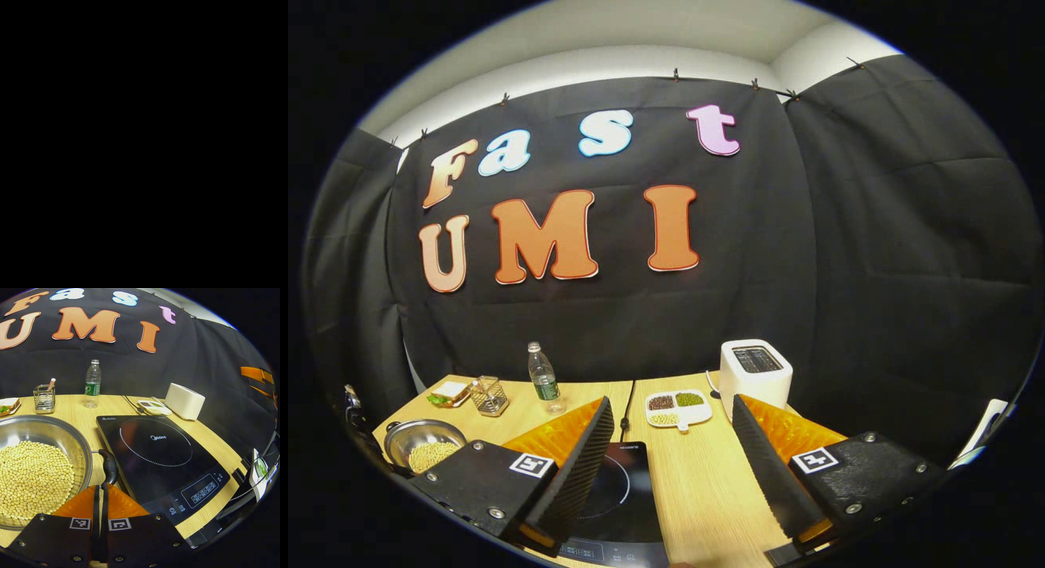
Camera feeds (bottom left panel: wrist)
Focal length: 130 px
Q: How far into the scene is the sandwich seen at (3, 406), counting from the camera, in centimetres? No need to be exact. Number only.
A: 23
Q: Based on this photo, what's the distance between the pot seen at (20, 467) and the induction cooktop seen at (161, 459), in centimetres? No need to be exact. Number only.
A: 29
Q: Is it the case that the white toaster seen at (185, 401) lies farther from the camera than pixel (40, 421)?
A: yes
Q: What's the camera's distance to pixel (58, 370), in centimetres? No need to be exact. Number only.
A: 53
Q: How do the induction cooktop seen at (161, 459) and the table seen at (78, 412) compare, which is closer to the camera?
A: induction cooktop
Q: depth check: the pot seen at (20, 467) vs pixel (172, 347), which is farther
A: pixel (172, 347)
